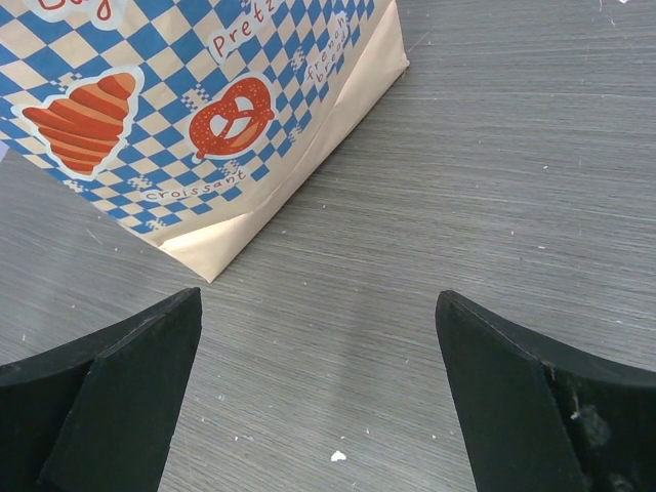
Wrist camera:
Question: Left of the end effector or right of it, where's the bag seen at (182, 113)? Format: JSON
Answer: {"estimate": "left"}

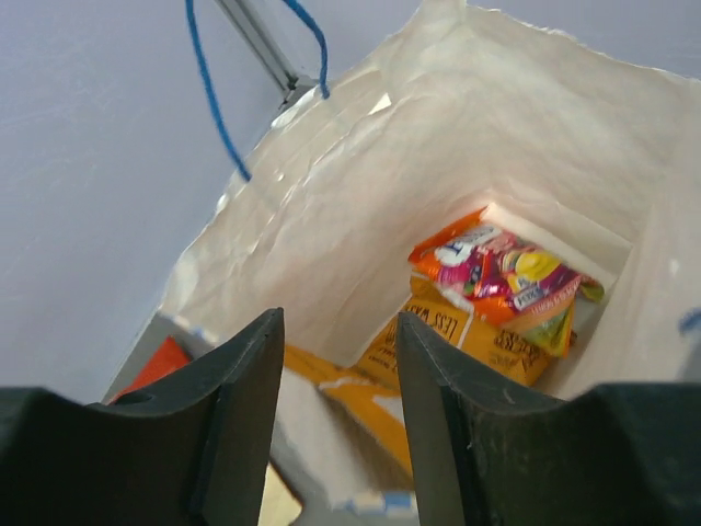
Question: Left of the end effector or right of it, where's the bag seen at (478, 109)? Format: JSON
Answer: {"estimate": "right"}

